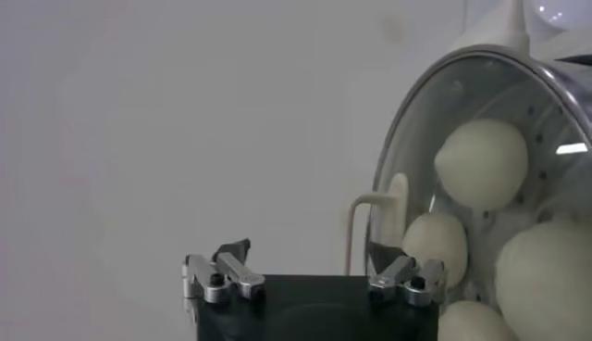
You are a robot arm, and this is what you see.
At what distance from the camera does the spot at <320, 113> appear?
It's 59.1 cm away.
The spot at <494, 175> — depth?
Estimated at 24.2 cm.
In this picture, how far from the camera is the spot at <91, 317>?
Maybe 56.7 cm.
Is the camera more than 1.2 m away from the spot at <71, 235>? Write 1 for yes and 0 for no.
0
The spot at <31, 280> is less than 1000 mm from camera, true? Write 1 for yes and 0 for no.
1
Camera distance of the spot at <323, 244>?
I'd estimate 58.2 cm.
